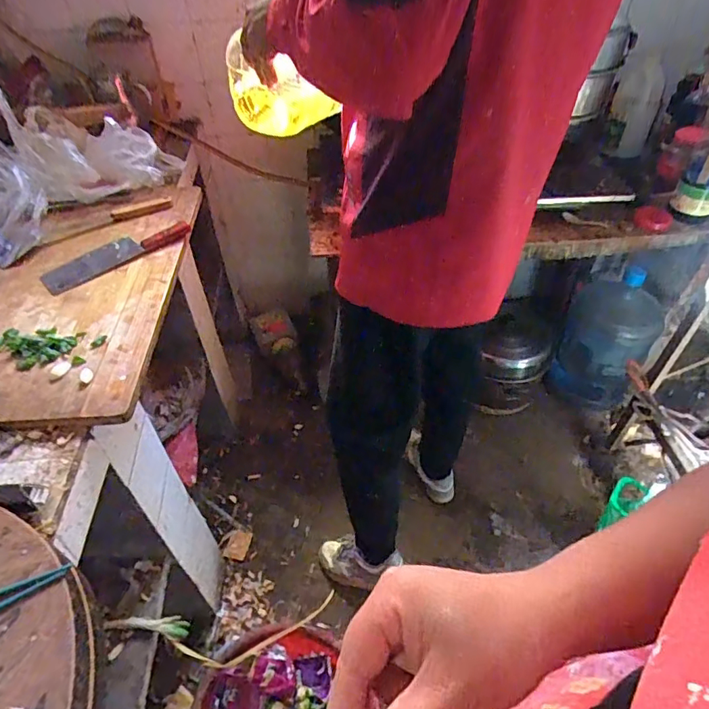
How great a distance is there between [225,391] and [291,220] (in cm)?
61.8

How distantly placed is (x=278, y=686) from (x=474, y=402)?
1.03 meters

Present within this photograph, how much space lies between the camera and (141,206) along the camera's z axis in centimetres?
109.0

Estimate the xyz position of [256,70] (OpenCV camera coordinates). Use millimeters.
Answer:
(-157, -456, 804)

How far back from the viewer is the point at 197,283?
1.46 metres

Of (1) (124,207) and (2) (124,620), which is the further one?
(1) (124,207)

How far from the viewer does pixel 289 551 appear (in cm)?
144.1

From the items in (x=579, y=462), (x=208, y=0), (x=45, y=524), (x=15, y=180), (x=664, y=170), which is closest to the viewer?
(x=45, y=524)

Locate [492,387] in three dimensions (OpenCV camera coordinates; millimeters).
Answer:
(456, 110, 1652)

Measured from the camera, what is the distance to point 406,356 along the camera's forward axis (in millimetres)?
1585

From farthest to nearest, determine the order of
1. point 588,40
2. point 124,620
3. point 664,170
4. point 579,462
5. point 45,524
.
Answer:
1. point 579,462
2. point 664,170
3. point 124,620
4. point 588,40
5. point 45,524

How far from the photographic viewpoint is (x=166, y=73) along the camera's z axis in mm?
1438

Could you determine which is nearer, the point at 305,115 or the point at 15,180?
the point at 305,115

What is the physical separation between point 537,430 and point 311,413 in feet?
2.56

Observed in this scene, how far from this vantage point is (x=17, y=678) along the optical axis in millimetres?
425

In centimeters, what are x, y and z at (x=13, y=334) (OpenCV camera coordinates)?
(-54.5, -3.2, 80.0)

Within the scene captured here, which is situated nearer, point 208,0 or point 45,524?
point 45,524

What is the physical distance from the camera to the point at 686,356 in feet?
4.21

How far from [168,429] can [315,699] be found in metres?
0.67

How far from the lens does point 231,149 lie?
167.0 centimetres

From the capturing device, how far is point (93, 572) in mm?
931

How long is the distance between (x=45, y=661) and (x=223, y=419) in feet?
4.08

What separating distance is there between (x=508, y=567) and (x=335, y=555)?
51.1cm
